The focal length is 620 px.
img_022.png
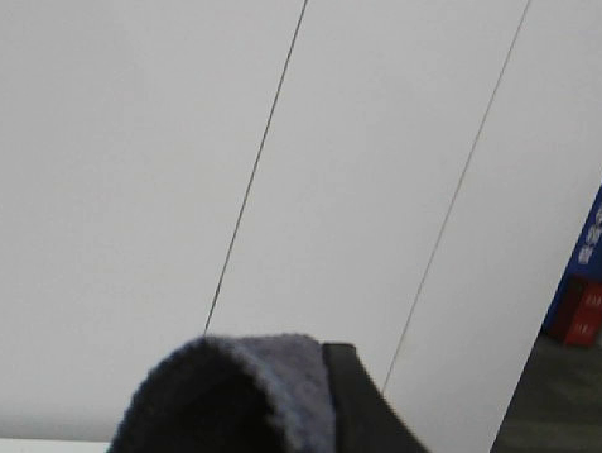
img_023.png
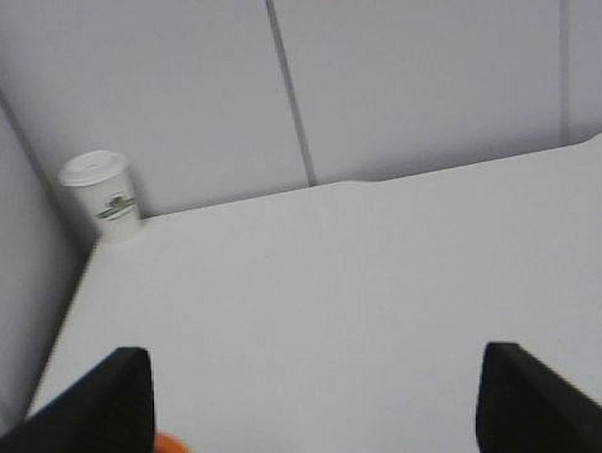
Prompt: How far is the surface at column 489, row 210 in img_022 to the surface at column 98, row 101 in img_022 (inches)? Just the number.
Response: 28.6

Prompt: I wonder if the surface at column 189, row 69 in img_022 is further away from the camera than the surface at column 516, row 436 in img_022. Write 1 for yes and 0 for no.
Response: 0

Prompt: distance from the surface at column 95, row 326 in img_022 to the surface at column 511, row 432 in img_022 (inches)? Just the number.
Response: 105.9

